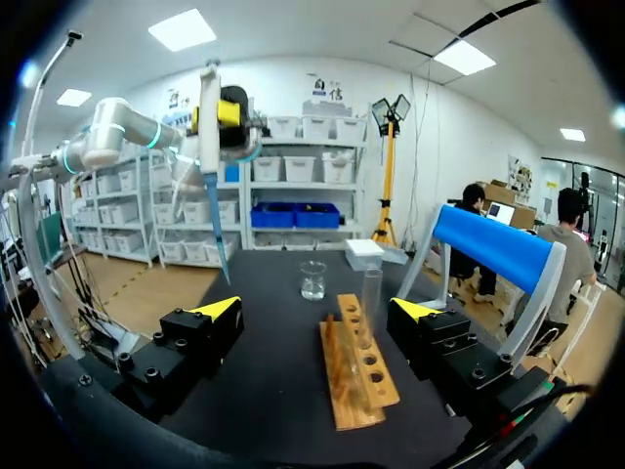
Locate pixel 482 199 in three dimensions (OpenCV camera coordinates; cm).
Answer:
(149.5, -26.3, 140.0)

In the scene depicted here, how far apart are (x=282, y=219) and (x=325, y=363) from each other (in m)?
1.660

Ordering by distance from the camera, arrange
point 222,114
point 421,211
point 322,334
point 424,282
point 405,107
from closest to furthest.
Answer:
point 222,114 < point 322,334 < point 424,282 < point 405,107 < point 421,211

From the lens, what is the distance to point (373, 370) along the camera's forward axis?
20.9 cm

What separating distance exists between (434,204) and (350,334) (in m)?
2.887

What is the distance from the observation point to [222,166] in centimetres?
183.1

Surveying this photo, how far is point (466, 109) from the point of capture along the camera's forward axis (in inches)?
87.98

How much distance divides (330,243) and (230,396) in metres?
2.143

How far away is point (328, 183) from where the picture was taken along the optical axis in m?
1.933

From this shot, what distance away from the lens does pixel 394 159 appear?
7.758 feet

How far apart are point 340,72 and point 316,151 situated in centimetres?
114.8

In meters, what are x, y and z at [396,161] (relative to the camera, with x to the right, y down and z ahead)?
(1.022, -0.859, 2.397)

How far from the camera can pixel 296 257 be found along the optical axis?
30.30 inches

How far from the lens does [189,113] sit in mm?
2008

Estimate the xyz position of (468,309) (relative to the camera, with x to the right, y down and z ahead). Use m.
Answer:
(1.432, 0.758, 1.454)

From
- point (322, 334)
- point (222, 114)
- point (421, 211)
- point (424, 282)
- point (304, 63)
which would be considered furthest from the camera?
point (421, 211)

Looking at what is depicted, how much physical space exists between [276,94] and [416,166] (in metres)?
2.008

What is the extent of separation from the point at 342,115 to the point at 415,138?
102.7 centimetres

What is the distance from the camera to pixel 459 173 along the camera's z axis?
251.7 centimetres

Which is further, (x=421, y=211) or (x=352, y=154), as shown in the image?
(x=421, y=211)

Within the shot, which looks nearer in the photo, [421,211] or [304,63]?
[304,63]

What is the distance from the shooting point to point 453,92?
7.047 ft

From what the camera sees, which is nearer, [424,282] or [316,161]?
[424,282]
